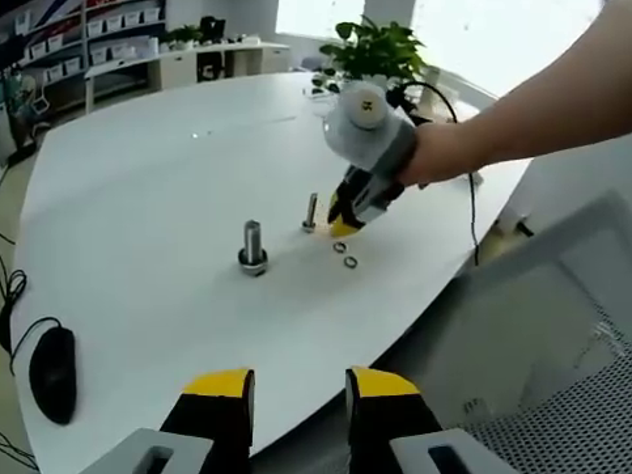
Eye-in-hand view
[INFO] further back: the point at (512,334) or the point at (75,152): the point at (75,152)
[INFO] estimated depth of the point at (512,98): 19.7cm
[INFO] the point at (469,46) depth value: 186.1cm
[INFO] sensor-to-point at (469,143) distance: 23.1cm
